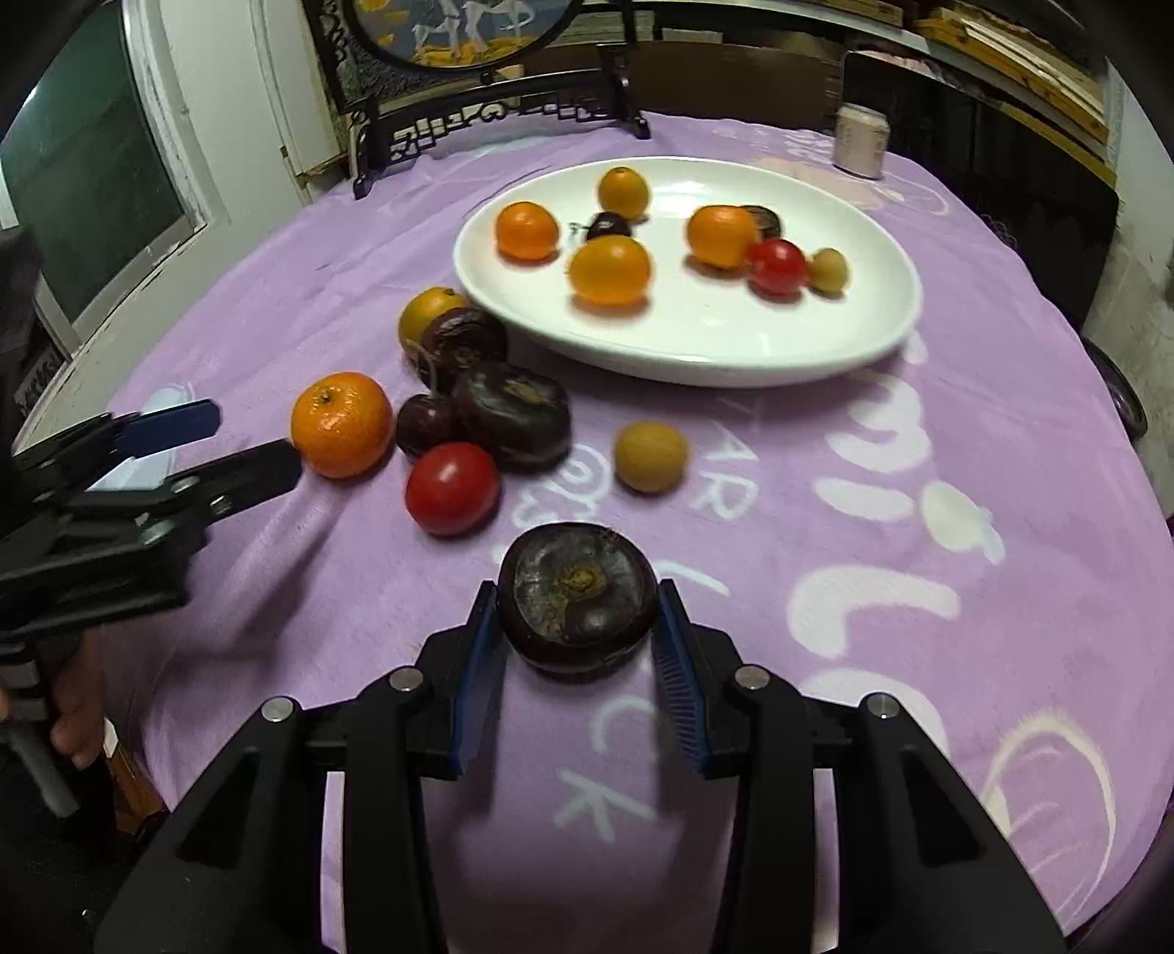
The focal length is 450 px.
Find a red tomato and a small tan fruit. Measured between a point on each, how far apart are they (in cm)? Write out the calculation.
Red tomato: at (451, 487), depth: about 13.9 cm
Small tan fruit: at (650, 456), depth: about 14.4 cm
Difference in the image plane: about 6.4 cm
Depth difference = 14.4 - 13.9 = 0.5 cm
Straight-line distance = sqrt(difference in the image plane^2 + depth difference^2) = sqrt(6.4^2 + 0.5^2) = 6.4 cm
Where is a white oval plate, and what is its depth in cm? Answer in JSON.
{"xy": [866, 323], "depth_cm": 18.0}
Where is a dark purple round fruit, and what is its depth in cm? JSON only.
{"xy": [579, 607], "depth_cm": 10.6}
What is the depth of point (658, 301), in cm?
21.1
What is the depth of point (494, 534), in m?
0.15
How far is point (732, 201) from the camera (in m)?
0.27
